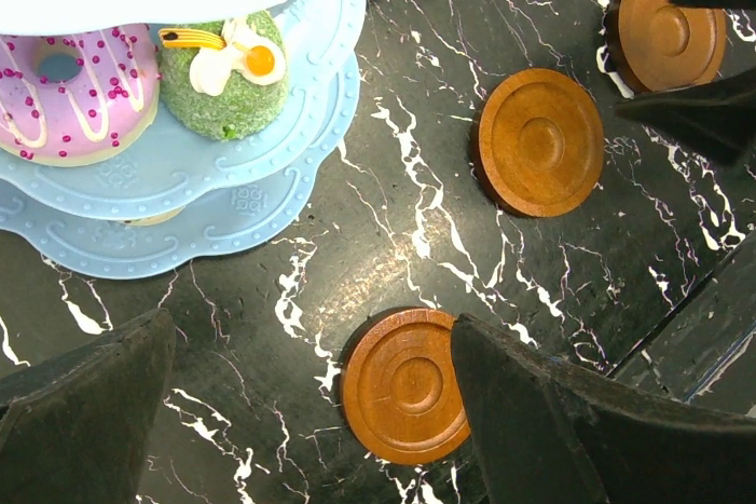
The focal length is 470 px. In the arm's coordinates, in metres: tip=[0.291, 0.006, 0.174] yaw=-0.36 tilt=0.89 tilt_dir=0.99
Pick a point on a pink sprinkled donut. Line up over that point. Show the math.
Pink sprinkled donut: at (65, 123)
Going straight down, the gripper lands at: (250, 287)
Offset right in the image ≈ -0.077 m
Offset up in the image ≈ 0.064 m
Image right, in the arm's axes = (cos(yaw), sin(yaw)) = (cos(-0.36), sin(-0.36)) = (0.936, -0.352)
Image up, in the arm's axes = (-sin(yaw), cos(yaw)) = (0.352, 0.936)
Move = offset right * image right + offset up * image up = -0.077 * (0.936, -0.352) + 0.064 * (0.352, 0.936) = (-0.050, 0.087) m
Goal = tip + move = (0.291, 0.006) + (-0.050, 0.087) = (0.241, 0.093) m
Length of the move = sqrt((-0.050)^2 + 0.087^2) = 0.100 m
Lined up before moving (within 0.02 m)? 0.100 >= 0.02, so no
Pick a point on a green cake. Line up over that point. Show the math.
Green cake: at (230, 116)
Going straight down, the gripper lands at: (250, 287)
Offset right in the image ≈ -0.022 m
Offset up in the image ≈ 0.075 m
Image right, in the arm's axes = (cos(yaw), sin(yaw)) = (cos(-0.36), sin(-0.36)) = (0.936, -0.352)
Image up, in the arm's axes = (-sin(yaw), cos(yaw)) = (0.352, 0.936)
Move = offset right * image right + offset up * image up = -0.022 * (0.936, -0.352) + 0.075 * (0.352, 0.936) = (0.006, 0.078) m
Goal = tip + move = (0.291, 0.006) + (0.006, 0.078) = (0.297, 0.084) m
Length of the move = sqrt(0.006^2 + 0.078^2) = 0.078 m
Lined up before moving (within 0.02 m)? 0.078 >= 0.02, so no
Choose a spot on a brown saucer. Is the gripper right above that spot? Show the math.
Brown saucer: at (401, 393)
Going straight down, the gripper lands at: (250, 287)
Offset right in the image ≈ 0.105 m
Offset up in the image ≈ -0.076 m
Image right, in the arm's axes = (cos(yaw), sin(yaw)) = (cos(-0.36), sin(-0.36)) = (0.936, -0.352)
Image up, in the arm's axes = (-sin(yaw), cos(yaw)) = (0.352, 0.936)
Move = offset right * image right + offset up * image up = 0.105 * (0.936, -0.352) + (-0.076) * (0.352, 0.936) = (0.072, -0.108) m
Goal = tip + move = (0.291, 0.006) + (0.072, -0.108) = (0.363, -0.102) m
Length of the move = sqrt(0.072^2 + (-0.108)^2) = 0.130 m
Lined up (within 0.02 m)? 0.130 >= 0.02, so no
